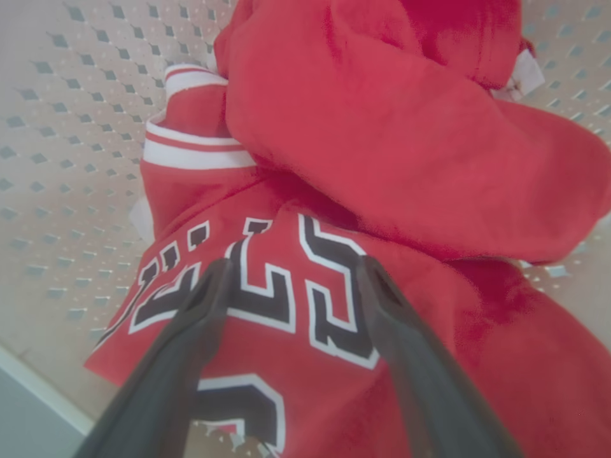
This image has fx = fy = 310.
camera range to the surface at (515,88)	17.0 cm
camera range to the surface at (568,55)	13.9 cm
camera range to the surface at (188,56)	20.6 cm
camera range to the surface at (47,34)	13.0 cm
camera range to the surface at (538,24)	14.6 cm
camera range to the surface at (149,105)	20.5 cm
